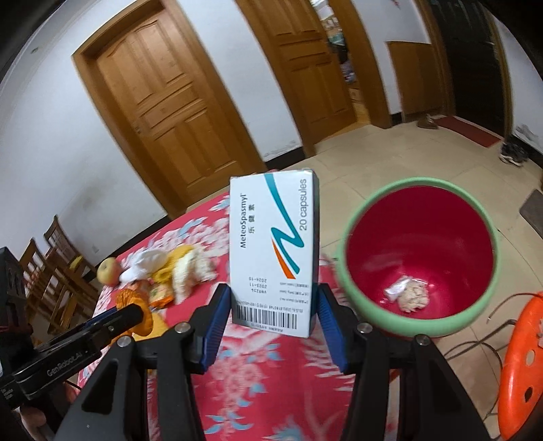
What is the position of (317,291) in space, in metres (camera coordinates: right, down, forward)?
(0.025, 0.031, 0.110)

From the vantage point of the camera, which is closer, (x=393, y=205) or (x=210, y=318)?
(x=210, y=318)

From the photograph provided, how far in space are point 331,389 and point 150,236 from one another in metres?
0.541

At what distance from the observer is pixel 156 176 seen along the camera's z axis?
1591 millimetres

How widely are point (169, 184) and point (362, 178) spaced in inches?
64.86

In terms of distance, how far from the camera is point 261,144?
1.547 metres

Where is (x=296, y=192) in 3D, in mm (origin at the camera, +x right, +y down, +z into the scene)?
(12, -21, 100)

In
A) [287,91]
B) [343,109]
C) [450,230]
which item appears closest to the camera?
[450,230]

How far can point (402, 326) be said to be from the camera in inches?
6.23

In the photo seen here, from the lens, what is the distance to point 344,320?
83 millimetres

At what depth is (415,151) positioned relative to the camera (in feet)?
3.943

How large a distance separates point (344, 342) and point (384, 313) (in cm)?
13.9

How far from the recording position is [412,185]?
27.6cm

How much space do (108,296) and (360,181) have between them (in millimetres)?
1365

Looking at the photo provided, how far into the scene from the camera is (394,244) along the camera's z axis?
0.366 metres

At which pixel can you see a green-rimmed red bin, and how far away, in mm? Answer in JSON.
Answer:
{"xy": [421, 258], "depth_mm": 356}

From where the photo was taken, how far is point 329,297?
0.100 meters

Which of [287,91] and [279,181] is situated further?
[287,91]

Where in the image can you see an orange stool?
(523, 366)
